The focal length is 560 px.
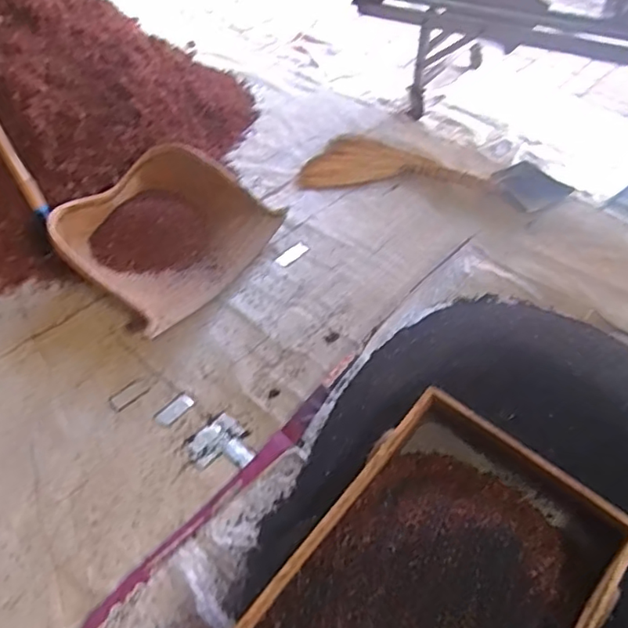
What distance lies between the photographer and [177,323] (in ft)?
5.43

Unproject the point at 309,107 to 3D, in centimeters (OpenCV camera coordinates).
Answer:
(-1.9, -88.8, 240.9)

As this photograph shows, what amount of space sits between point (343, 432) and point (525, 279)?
0.79 metres

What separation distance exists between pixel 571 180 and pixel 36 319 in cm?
192.7

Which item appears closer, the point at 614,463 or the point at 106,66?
the point at 614,463

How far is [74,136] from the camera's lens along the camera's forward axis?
1863 millimetres

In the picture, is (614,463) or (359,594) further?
(614,463)

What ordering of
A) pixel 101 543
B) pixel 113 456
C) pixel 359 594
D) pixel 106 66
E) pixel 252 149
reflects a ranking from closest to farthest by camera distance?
pixel 359 594 → pixel 101 543 → pixel 113 456 → pixel 106 66 → pixel 252 149

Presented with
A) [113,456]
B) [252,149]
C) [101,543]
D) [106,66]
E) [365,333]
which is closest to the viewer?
[101,543]

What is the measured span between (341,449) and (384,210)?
3.101 ft

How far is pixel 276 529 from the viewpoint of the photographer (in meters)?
1.29

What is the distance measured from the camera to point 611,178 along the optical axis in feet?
7.04

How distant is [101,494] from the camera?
1337 millimetres

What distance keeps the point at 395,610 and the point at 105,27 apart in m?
1.90

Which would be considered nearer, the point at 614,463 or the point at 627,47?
the point at 614,463

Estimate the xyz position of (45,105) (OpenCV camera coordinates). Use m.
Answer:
(-0.863, -0.672, 1.801)

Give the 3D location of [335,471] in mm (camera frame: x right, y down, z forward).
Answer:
(53, 388, 1384)

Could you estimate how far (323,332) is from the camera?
5.493ft

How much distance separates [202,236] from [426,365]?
838 millimetres

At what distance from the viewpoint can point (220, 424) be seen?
1474 mm

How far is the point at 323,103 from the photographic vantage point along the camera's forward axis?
7.957ft

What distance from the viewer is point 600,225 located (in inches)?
75.74

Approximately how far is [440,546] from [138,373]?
92.7 centimetres
